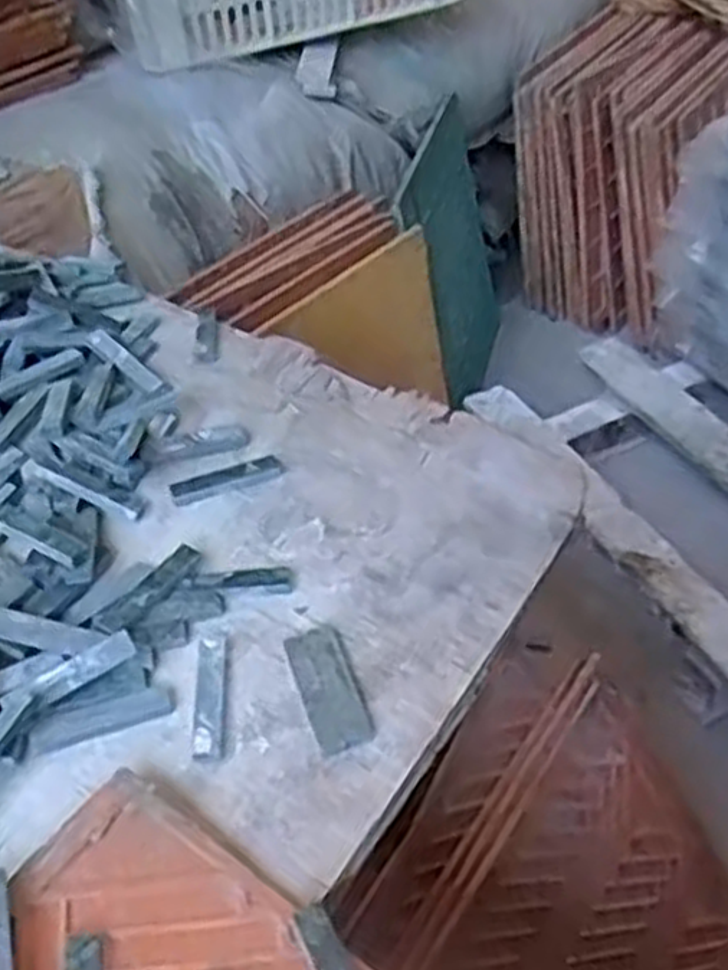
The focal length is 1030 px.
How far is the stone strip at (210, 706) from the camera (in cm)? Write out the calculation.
Opposite edges: (214, 634), (208, 764)
Physical size ≈ 5.7 cm
Size in pixels = √((214 − 208)² + (764 − 634)²) = 130 px
Distance from the camera = focal length × physical size / size in pixels = 1030 × 5.7 / 130 = 45.2 cm
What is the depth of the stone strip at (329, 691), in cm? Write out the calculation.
Opposite edges: (308, 630), (353, 750)
Physical size ≈ 5.7 cm
Size in pixels = √((353 − 308)² + (750 − 630)²) = 128 px
Distance from the camera = focal length × physical size / size in pixels = 1030 × 5.7 / 128 = 45.9 cm
